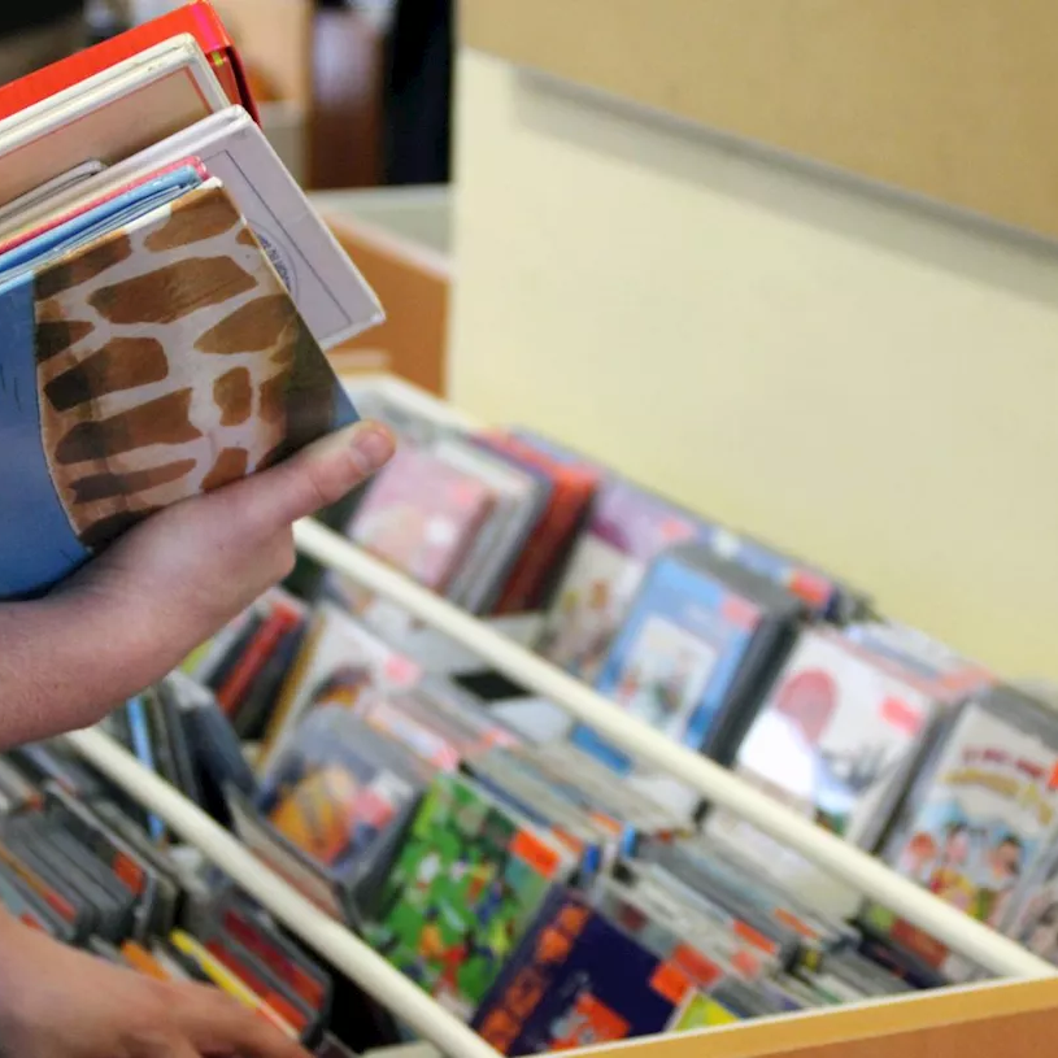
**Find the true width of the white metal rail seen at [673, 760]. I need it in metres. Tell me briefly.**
About 0.02 meters, judging by the image.

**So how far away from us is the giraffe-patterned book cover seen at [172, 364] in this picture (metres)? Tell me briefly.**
That's 1.26 meters.

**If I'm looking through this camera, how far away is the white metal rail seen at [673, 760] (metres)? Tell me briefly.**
Somewhere near 1.78 meters.

